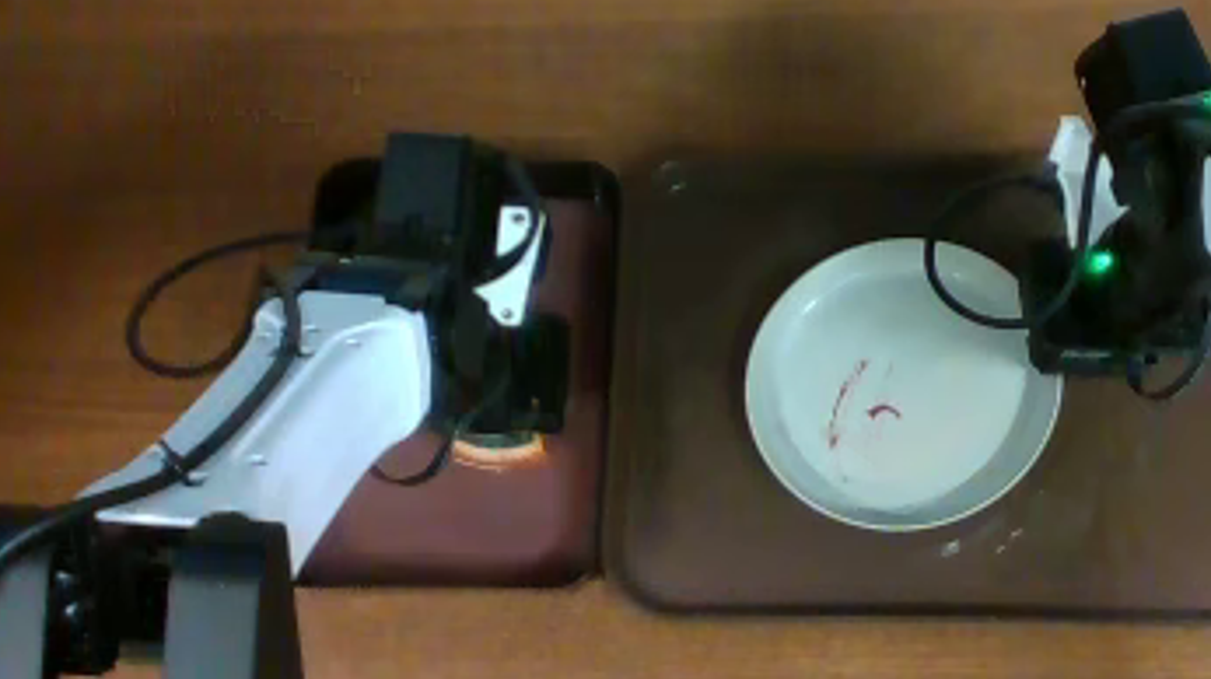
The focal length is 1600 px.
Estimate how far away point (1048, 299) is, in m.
0.825
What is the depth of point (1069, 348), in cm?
81.6
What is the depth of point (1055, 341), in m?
0.816
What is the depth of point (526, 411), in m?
0.837
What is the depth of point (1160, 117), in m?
0.689
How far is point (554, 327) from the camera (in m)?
0.844
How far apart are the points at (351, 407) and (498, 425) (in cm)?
25.1
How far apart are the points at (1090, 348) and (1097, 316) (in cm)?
1.7
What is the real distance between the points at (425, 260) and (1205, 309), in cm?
41.1
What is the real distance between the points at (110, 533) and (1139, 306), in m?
0.490
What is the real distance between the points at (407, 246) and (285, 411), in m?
0.185
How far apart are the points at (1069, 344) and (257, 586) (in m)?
0.465
